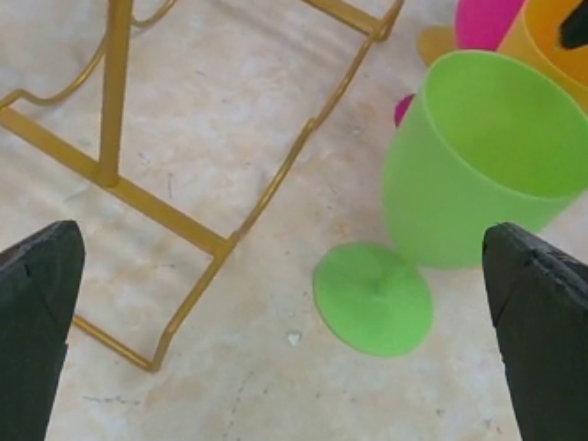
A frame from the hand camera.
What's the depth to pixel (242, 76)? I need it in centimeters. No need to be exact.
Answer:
Pixel (242, 76) sits about 50 centimeters away.
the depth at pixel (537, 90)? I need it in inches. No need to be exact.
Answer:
The camera is 12 inches from pixel (537, 90).
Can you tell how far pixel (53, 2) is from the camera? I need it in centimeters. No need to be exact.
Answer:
Depth: 49 centimeters.
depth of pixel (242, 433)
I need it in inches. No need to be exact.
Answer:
Its depth is about 14 inches.
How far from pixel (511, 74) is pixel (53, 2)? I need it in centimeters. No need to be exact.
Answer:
Straight line: 34 centimeters.
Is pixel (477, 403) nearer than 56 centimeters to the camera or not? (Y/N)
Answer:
Y
